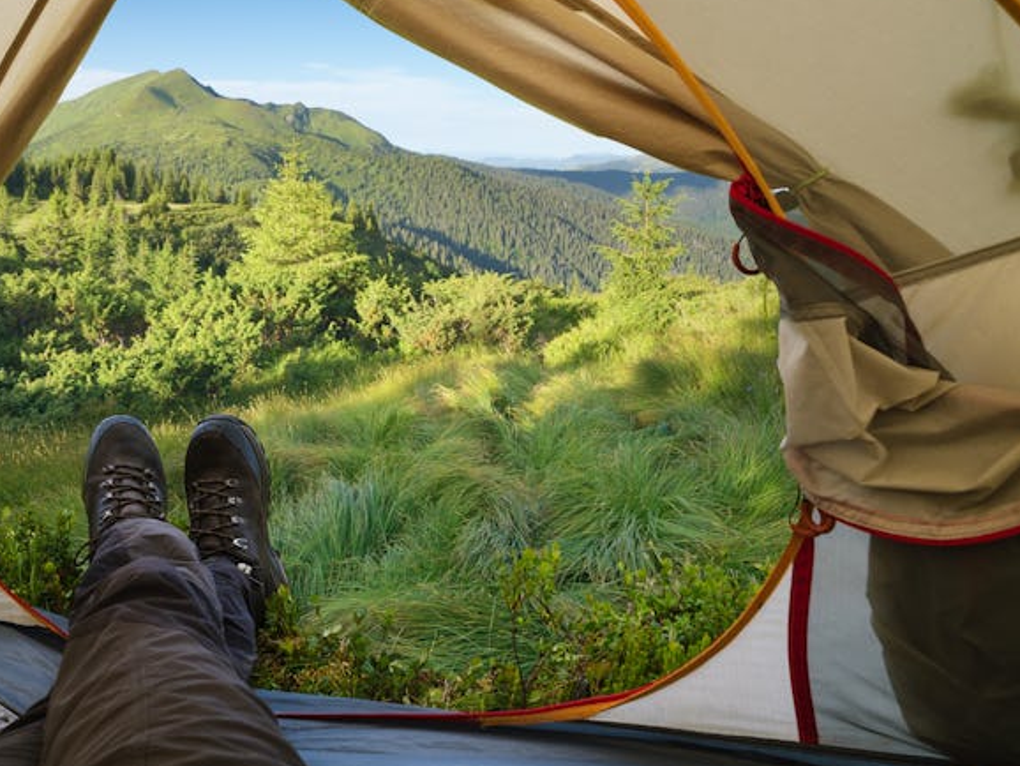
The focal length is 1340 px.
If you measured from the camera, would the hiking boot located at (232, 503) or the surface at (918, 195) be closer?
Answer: The surface at (918, 195)
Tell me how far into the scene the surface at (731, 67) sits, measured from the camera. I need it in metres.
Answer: 1.278 m
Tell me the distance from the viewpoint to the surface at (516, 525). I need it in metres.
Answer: 2.073 m
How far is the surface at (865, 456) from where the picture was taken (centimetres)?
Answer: 121.7 cm
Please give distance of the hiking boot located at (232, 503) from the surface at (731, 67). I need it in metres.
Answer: 0.802 m
